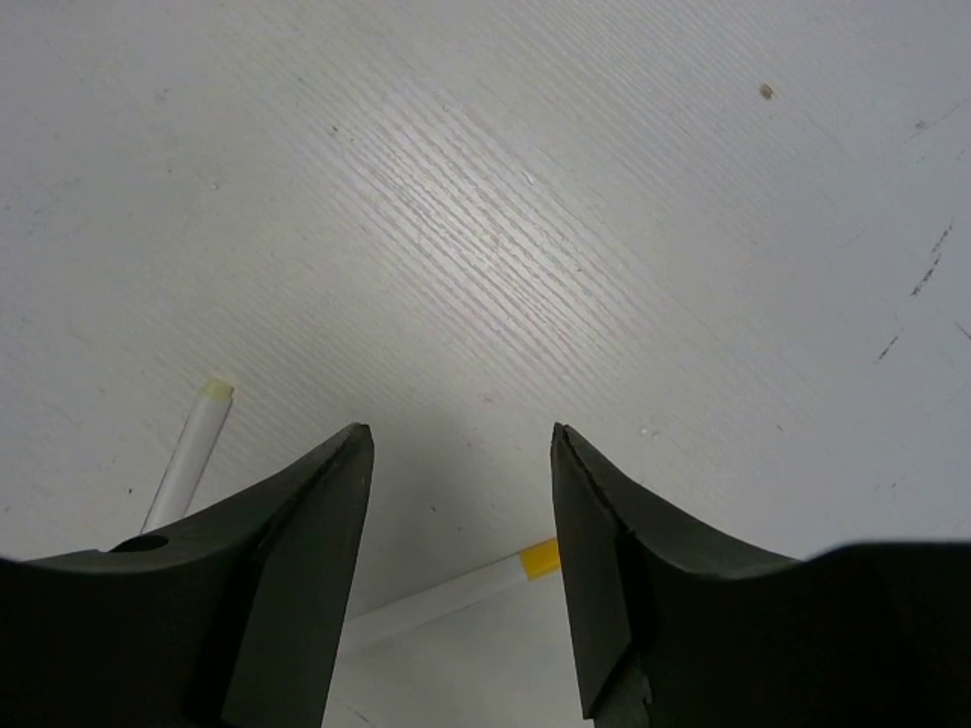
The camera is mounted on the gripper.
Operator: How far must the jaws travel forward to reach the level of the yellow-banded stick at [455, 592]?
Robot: 0.7 cm
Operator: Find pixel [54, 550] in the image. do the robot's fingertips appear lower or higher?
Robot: higher
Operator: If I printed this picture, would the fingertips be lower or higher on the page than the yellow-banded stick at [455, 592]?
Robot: higher
